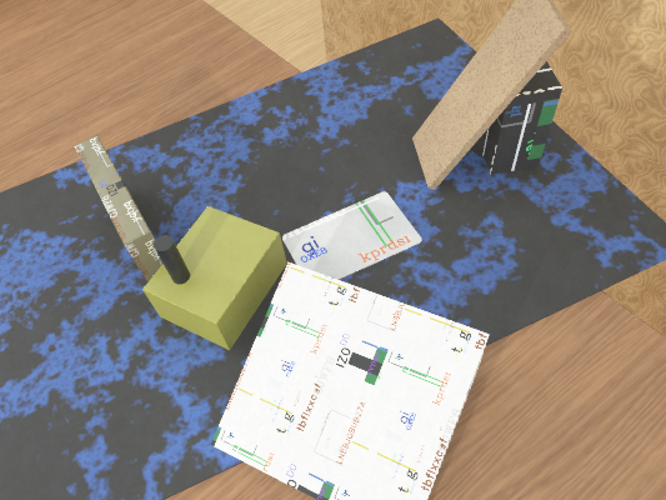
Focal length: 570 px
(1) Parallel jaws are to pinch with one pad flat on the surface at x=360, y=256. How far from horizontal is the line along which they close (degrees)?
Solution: 90 degrees
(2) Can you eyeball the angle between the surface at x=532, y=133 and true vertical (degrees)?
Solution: 0 degrees
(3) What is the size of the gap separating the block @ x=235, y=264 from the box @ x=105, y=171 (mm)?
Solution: 5 millimetres
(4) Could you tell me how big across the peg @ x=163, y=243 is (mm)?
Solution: 12 millimetres
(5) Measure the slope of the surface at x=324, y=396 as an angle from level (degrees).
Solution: 21 degrees
